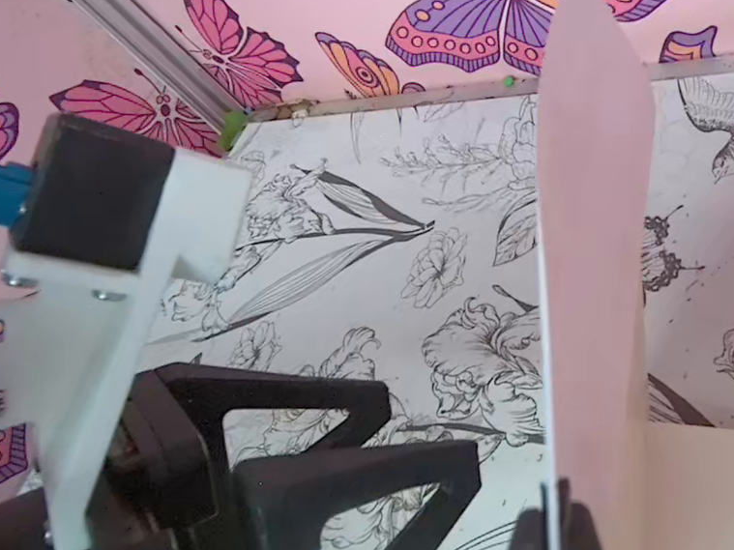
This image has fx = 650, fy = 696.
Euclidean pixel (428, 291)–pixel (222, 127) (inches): 18.6
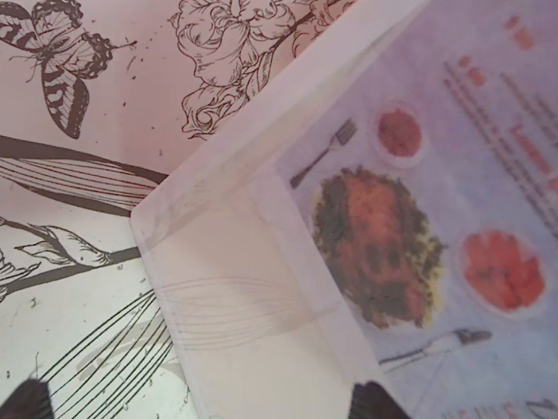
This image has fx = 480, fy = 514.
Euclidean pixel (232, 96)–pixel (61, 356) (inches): 6.4
